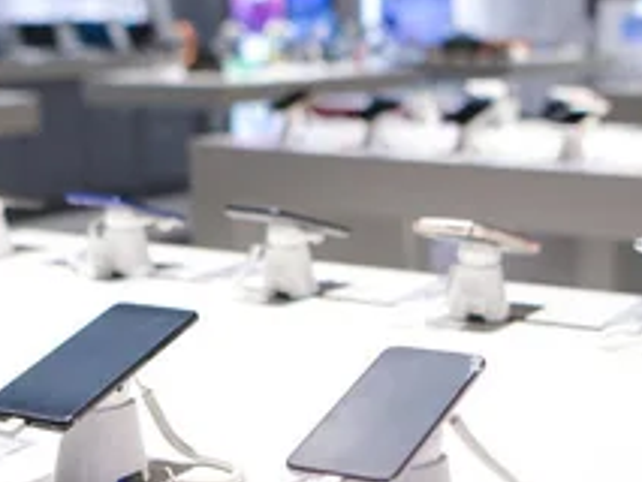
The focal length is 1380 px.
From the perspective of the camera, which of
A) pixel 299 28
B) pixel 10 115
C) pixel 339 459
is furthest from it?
pixel 299 28

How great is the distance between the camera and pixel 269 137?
4.49 metres

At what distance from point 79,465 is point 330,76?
5637mm

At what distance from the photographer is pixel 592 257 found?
4514 mm

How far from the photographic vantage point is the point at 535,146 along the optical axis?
409cm

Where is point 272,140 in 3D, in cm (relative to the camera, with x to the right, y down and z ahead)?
(-15, -32, 440)

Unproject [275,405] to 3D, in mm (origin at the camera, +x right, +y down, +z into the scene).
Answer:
(-56, 201, 1698)

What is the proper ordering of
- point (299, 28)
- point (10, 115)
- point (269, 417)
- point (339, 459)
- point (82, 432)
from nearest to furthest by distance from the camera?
point (339, 459) → point (82, 432) → point (269, 417) → point (10, 115) → point (299, 28)

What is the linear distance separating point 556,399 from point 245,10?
292 inches

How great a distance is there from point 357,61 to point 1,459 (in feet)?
21.4

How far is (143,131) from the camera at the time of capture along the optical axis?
28.4 ft

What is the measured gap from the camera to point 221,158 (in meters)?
4.37

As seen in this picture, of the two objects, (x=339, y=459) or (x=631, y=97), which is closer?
(x=339, y=459)

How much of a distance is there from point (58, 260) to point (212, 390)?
3.02 ft

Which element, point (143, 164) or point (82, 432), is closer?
point (82, 432)

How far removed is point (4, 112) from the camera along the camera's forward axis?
240 inches

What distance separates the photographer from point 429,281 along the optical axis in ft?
7.89

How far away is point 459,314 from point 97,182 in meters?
6.78

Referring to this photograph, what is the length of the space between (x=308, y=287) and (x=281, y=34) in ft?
18.9

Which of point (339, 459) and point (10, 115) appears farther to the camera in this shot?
point (10, 115)

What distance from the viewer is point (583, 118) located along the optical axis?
3.59 metres

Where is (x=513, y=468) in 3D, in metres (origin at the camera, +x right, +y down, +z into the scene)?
(0.20, 0.24, 1.48)

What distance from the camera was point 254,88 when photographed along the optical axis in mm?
6424
